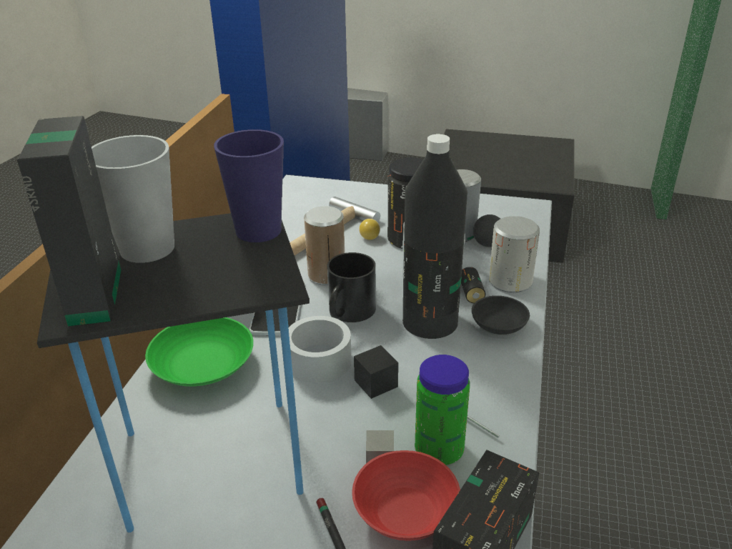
Q1. If you stretched a string from the point at (136,357) straight to the point at (355,301), how long would it be?
Options: 0.44 m | 0.84 m
A1. 0.44 m

Q2. The ball at (369,229): less than 0.58 m from camera?
Options: No | Yes
A2. No

Q3. is the point at (577,415) further away than 5 m from cam
Options: Yes | No
A3. No

Q4. Does the gap between the lens and the bowl at (404,494) exceed 2 m?
Options: No | Yes
A4. No

Q5. Range to the point at (355,301)?
Options: 2.26 m | 1.12 m
A5. 1.12 m

